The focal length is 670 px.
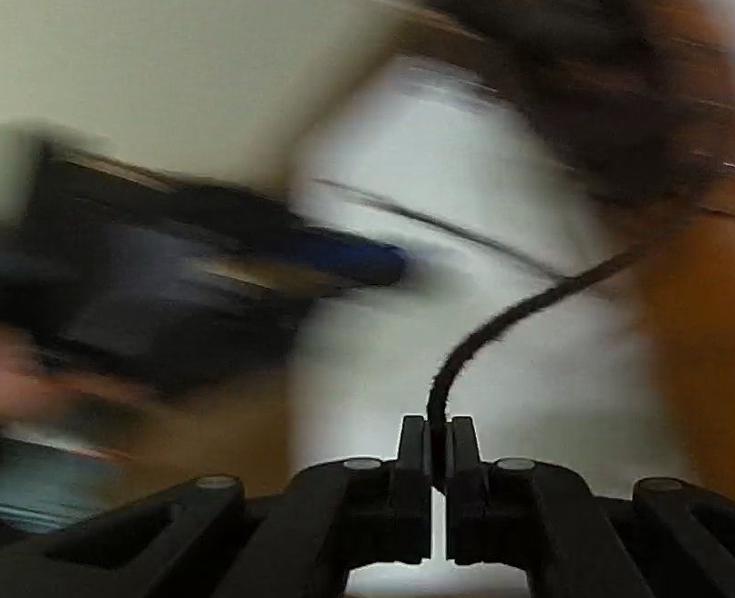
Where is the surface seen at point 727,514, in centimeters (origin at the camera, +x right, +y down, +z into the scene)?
(4.4, 2.7, 7.3)

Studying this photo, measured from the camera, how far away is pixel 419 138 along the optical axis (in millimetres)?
511

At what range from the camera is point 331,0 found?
1.853 meters

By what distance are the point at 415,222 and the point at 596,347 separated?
7.59 inches

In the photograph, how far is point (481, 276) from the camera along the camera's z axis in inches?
16.71

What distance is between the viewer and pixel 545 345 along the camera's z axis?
14.55 inches

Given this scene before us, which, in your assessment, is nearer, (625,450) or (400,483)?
(400,483)

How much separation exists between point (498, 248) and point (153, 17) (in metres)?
1.713

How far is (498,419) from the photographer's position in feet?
1.265

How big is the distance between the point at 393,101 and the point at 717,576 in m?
0.533

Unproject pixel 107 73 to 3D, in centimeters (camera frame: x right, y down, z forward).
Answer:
(-81.4, -68.1, 190.1)

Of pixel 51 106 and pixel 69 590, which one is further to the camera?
pixel 51 106

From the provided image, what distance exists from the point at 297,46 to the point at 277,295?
6.080ft

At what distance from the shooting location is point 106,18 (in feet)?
5.685

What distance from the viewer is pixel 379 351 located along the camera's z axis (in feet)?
1.623

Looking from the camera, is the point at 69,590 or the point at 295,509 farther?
the point at 295,509

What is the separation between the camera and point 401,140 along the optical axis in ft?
1.739
